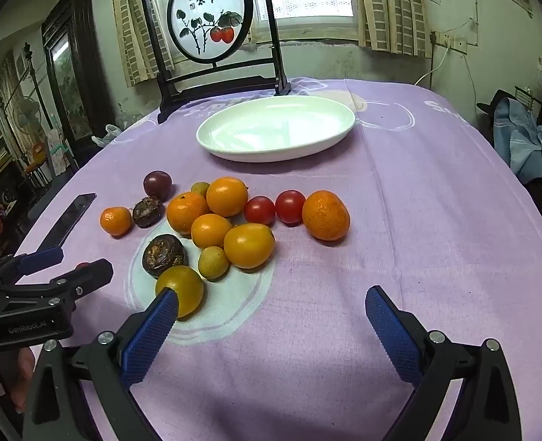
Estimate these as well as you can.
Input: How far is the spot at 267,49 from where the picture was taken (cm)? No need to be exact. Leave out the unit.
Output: 93
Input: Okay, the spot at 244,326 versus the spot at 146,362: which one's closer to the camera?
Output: spot at 146,362
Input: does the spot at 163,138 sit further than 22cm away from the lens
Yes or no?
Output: yes
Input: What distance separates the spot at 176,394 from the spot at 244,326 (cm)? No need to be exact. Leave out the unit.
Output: 8
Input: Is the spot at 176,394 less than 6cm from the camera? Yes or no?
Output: no
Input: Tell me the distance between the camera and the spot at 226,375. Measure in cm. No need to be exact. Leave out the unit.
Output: 13
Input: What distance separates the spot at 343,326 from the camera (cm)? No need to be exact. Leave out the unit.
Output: 14
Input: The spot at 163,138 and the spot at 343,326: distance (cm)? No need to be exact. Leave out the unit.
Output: 48
